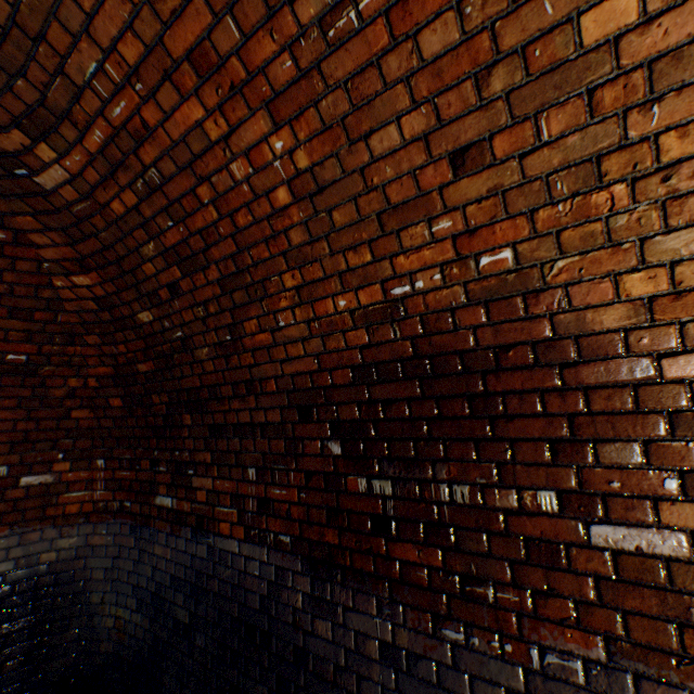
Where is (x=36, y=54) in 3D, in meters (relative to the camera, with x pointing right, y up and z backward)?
(-1.34, 1.26, -1.50)

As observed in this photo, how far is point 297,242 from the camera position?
66.6 inches

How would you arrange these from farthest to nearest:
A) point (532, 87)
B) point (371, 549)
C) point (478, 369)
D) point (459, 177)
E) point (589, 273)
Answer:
point (371, 549) > point (478, 369) > point (459, 177) > point (589, 273) > point (532, 87)

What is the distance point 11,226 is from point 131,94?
4.93ft

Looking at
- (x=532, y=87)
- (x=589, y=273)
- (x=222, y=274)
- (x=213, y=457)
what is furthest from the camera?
(x=213, y=457)

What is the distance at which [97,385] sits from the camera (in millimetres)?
3102

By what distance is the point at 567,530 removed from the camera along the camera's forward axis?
1259 mm

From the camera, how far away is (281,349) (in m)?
2.01

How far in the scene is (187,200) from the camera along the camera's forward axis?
1.84 m

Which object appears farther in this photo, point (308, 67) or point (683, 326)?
point (308, 67)

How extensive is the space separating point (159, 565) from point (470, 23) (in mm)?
3703

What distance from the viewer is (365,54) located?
117 centimetres

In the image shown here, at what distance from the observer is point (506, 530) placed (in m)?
1.37

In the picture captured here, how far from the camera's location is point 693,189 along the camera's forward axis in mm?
987

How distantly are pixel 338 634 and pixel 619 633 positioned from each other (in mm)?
1237

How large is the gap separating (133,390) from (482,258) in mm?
3011

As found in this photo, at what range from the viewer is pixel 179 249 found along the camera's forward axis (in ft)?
6.83

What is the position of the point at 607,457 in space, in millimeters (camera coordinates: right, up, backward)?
(902, -381, -1200)

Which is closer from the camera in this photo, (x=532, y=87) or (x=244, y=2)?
(x=532, y=87)

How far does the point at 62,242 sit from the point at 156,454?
1.76 meters

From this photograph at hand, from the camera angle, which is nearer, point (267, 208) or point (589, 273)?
point (589, 273)

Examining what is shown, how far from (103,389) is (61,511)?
3.64ft

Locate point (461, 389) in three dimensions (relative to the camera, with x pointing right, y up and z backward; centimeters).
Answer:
(49, -18, -147)
